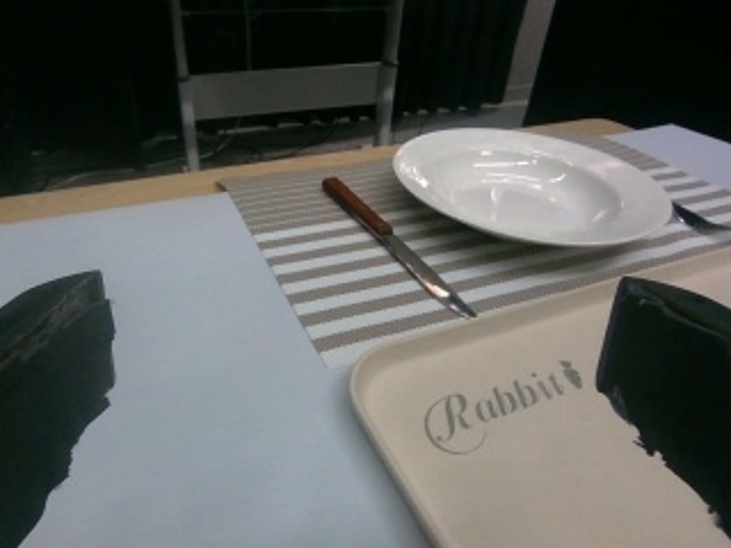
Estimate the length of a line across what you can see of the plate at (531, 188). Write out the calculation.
Physical span ≈ 20.6 cm
Edges: (393, 163), (669, 213)
Apparent span = sqrt((669 - 393)^2 + (213 - 163)^2) = 280 px
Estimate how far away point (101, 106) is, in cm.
160.8
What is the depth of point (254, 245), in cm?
37.3
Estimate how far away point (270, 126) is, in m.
2.33
